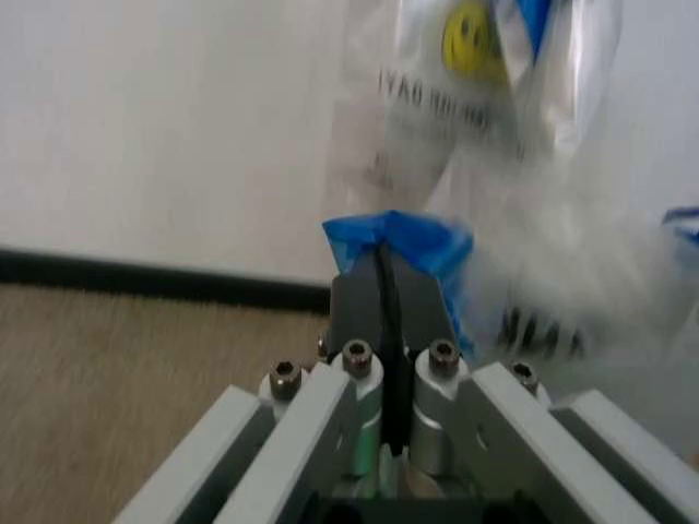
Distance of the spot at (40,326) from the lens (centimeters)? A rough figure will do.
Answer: About 50 cm.
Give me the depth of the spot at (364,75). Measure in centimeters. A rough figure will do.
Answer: About 37 cm.
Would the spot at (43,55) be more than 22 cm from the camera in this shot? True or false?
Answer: True.
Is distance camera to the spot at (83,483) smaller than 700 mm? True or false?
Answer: True.
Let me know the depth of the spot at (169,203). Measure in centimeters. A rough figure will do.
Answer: About 50 cm.
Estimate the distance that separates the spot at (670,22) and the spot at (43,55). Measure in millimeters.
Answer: About 760 mm.
